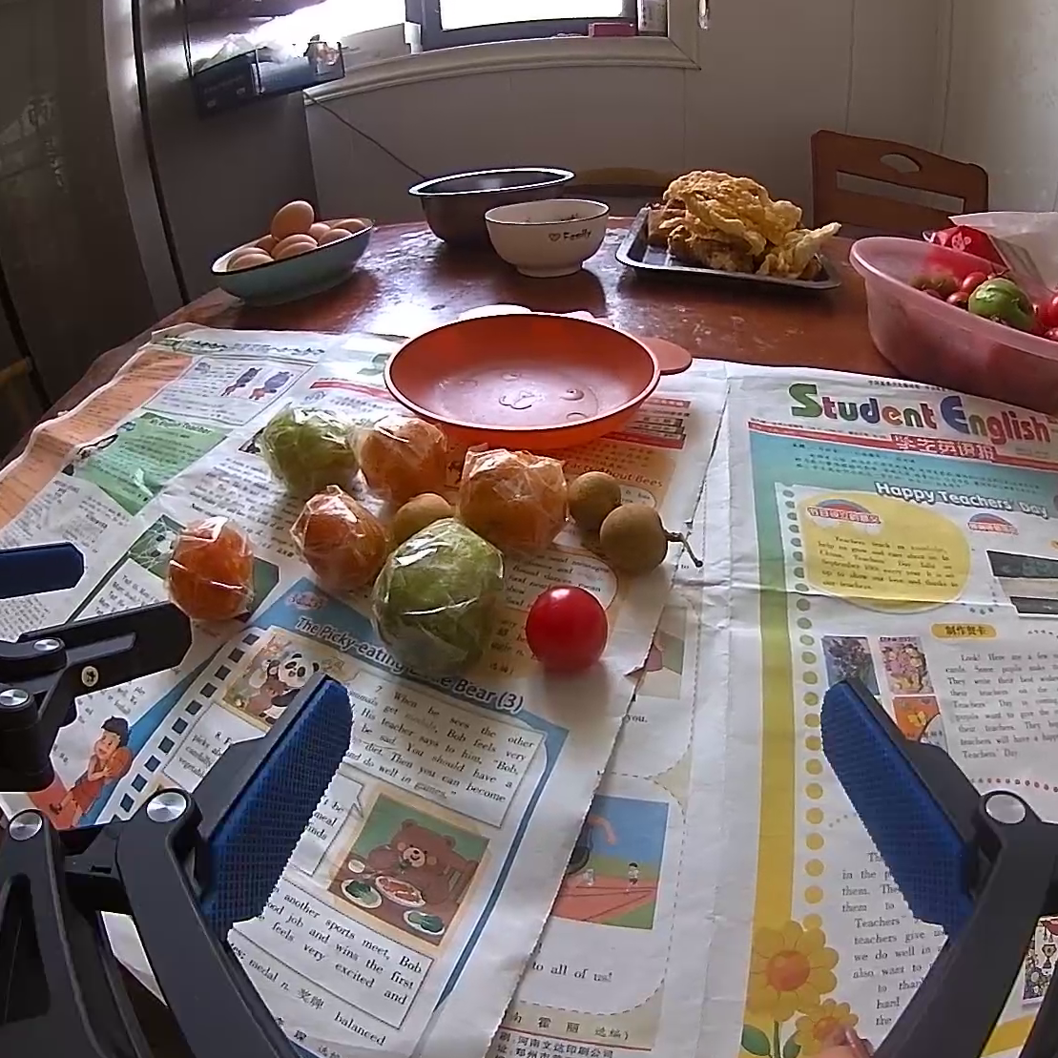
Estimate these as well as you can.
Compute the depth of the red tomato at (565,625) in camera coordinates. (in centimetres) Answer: 18.3 centimetres
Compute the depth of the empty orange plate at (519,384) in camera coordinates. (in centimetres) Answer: 33.6 centimetres
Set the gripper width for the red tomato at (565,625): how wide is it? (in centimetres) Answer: 2.7 centimetres
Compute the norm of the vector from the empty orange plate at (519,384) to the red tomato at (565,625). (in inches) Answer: 7.6 inches
